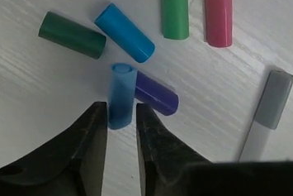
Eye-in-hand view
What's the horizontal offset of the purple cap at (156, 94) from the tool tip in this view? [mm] Should be 17 millimetres right.
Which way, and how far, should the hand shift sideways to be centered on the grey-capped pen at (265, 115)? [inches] That's 3.1 inches right.
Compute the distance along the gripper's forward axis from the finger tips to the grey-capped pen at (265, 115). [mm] Around 11 millimetres to go.
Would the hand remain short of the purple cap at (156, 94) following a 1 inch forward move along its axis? No.
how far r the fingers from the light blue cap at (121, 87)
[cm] I estimate 1.3 centimetres.
